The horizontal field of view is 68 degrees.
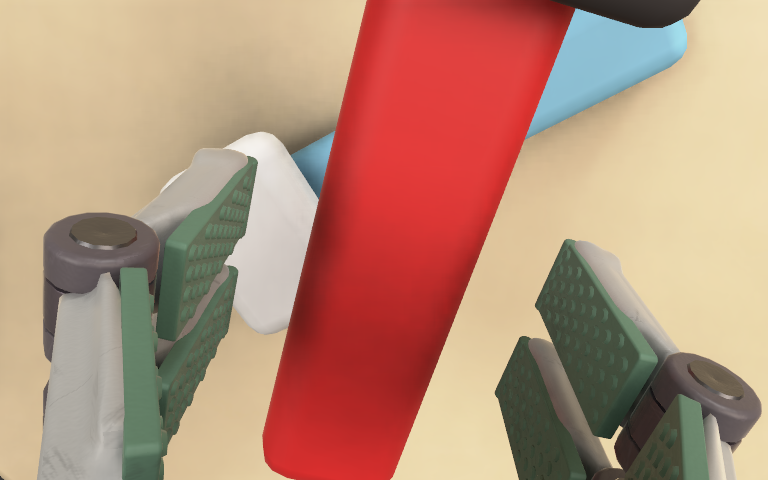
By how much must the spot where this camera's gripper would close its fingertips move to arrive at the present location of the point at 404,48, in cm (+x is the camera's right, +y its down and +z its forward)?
(0.4, -5.8, -1.4)

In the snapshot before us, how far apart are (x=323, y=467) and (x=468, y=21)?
0.132 metres

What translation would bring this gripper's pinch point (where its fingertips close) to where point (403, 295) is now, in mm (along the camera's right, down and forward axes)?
(4, -3, 12)

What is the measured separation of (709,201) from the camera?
0.854 ft

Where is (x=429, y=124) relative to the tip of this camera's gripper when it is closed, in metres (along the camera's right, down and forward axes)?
(0.009, -0.043, -0.007)

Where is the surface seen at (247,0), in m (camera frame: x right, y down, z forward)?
(-0.054, -0.095, 0.226)

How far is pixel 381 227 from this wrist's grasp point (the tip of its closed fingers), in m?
0.021

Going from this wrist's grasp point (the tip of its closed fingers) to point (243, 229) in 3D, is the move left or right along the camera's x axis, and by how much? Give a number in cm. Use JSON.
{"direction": "left", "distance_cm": 3.4}

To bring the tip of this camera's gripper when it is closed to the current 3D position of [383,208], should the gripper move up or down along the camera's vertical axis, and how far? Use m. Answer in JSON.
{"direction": "up", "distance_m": 0.025}

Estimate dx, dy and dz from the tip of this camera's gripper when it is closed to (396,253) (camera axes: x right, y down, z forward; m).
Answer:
(0.002, -0.014, 0.007)

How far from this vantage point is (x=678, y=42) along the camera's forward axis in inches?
8.28

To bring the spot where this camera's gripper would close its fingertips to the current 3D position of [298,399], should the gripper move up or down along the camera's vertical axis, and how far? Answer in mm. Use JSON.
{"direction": "down", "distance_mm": 28}

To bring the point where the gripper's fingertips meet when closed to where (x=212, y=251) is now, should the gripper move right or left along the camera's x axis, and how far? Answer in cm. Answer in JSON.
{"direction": "left", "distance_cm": 3.3}

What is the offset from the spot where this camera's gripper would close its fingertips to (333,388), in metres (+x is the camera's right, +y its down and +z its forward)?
(-0.015, 0.024, 0.026)

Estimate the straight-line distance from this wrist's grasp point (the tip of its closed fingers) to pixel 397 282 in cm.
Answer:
1.3

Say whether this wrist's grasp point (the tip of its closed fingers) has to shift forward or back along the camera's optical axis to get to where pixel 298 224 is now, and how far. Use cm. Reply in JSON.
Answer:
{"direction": "forward", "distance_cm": 8.3}

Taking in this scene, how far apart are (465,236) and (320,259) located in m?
0.037

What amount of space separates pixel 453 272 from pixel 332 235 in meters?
0.032

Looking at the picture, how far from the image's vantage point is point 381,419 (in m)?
0.165

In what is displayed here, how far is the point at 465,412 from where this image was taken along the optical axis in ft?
1.046
